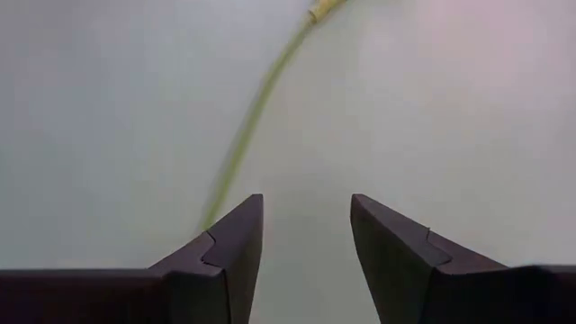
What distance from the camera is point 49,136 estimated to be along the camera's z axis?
0.165 m

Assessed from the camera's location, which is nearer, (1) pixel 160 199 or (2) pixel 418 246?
(2) pixel 418 246

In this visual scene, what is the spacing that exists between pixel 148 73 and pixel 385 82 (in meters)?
0.150

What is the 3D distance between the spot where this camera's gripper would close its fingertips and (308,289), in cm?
6.5

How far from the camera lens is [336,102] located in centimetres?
18.4

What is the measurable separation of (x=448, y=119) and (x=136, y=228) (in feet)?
0.641

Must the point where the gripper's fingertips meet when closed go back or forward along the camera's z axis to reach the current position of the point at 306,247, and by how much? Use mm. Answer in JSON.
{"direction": "forward", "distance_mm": 49}

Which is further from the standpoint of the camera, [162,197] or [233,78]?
[233,78]

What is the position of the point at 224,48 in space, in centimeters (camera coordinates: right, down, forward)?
(-4.0, -7.2, 18.9)

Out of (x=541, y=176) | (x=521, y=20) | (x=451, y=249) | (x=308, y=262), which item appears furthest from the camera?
(x=521, y=20)

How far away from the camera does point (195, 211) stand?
0.523 ft

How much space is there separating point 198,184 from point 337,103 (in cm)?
9.7

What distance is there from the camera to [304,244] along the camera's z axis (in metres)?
0.159

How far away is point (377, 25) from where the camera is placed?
0.202m

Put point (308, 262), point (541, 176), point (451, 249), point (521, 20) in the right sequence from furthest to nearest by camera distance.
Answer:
point (521, 20) → point (541, 176) → point (308, 262) → point (451, 249)

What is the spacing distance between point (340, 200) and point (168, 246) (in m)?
0.096

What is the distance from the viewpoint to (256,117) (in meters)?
0.177

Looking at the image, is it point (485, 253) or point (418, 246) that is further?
point (485, 253)

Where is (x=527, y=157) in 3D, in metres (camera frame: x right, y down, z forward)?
(0.150, 0.000, 0.181)

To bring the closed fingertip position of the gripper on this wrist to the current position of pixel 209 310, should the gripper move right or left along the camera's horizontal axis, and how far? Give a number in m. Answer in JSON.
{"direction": "left", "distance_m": 0.023}

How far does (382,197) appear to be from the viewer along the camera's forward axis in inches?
6.63

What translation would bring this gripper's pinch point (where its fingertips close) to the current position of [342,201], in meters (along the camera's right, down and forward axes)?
(0.021, 0.005, 0.057)

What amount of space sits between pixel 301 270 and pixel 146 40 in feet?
0.556

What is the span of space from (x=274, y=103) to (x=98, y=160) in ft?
0.347

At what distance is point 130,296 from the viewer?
34 mm

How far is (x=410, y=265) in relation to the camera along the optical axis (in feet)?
0.223

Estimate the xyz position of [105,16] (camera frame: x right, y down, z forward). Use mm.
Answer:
(-119, -93, 190)
